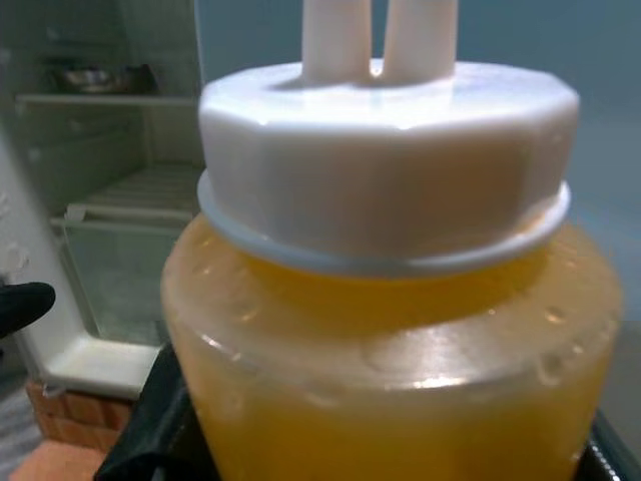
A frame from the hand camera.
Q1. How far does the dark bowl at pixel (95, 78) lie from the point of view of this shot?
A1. 0.522 metres

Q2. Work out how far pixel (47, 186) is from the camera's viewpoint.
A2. 0.554 metres

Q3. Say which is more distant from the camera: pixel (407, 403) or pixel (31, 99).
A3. Pixel (31, 99)

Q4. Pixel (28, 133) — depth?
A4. 0.523 metres

